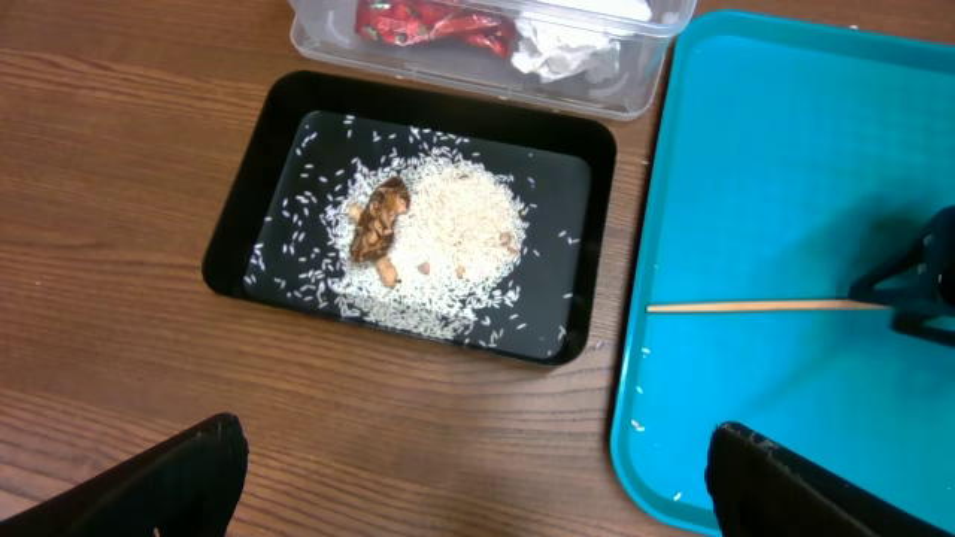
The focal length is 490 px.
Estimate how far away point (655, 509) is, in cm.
30.6
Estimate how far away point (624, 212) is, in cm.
37.8
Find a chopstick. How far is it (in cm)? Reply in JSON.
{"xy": [754, 305], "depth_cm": 35.3}
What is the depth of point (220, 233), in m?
0.347
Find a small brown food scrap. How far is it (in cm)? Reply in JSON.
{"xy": [390, 202], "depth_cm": 36.7}
